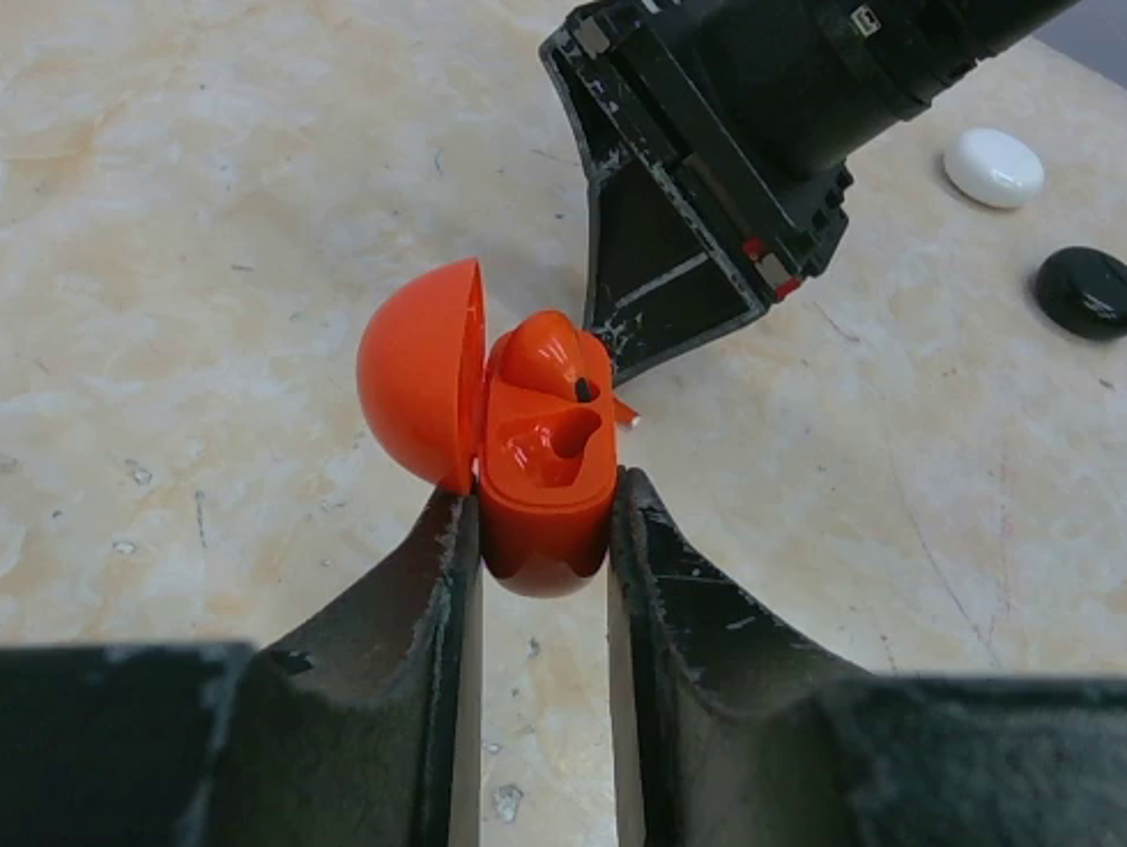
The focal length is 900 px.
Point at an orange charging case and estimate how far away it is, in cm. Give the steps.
Position in the image: (447, 410)
Edge pixels: (400, 289), (606, 527)
Span in pixels = sqrt((606 - 400)^2 + (527 - 289)^2) = 315 px
True span: about 4.6 cm
Depth = focal length * true span / span in pixels = 900 * 4.6 / 315 = 13.1 cm
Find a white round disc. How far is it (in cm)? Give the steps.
Position in the image: (987, 162)
Edge pixels: (950, 147), (1039, 191)
Span in pixels = sqrt((1039 - 950)^2 + (191 - 147)^2) = 99 px
True span: about 4.8 cm
Depth = focal length * true span / span in pixels = 900 * 4.8 / 99 = 43.6 cm
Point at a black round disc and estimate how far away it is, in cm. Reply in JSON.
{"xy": [1091, 293], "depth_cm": 39.7}
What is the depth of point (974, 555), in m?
0.317
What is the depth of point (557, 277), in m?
0.361
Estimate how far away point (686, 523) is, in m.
0.301
